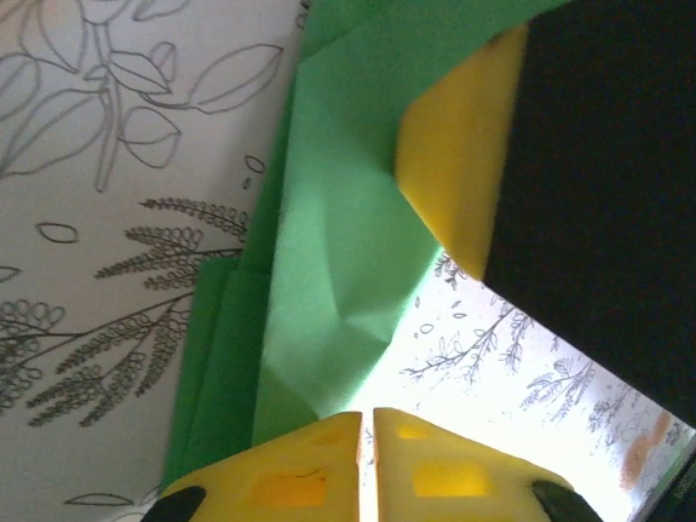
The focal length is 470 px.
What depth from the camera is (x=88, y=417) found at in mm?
81

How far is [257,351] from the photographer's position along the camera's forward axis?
0.10 metres

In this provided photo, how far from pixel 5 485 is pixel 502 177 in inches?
3.55

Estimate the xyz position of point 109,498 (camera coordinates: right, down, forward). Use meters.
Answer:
(-0.044, 0.043, 0.087)

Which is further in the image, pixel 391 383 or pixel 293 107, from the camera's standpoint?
pixel 391 383

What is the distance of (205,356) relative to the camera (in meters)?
0.09

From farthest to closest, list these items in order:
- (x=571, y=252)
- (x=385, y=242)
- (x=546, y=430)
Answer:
(x=546, y=430), (x=385, y=242), (x=571, y=252)

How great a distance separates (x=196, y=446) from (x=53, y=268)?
0.04 m

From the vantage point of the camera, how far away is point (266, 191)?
9.3 centimetres

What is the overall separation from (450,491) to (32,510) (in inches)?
2.72

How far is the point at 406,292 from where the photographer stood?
11.6 centimetres

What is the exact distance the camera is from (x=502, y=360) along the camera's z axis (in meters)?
0.16

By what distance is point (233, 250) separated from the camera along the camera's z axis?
0.299 ft

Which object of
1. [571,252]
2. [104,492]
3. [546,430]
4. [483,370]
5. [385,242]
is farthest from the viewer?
[546,430]

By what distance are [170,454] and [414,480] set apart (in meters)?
0.05

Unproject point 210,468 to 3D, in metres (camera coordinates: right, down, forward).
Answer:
(-0.020, 0.030, 0.070)

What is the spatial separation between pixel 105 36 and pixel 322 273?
5.6 centimetres

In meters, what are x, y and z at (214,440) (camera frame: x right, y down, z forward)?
(-0.027, 0.037, 0.097)

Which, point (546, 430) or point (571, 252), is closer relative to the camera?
point (571, 252)

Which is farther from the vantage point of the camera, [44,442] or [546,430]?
[546,430]

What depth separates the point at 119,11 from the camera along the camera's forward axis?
0.07 metres

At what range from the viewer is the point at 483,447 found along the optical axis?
73 mm

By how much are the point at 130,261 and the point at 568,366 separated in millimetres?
176
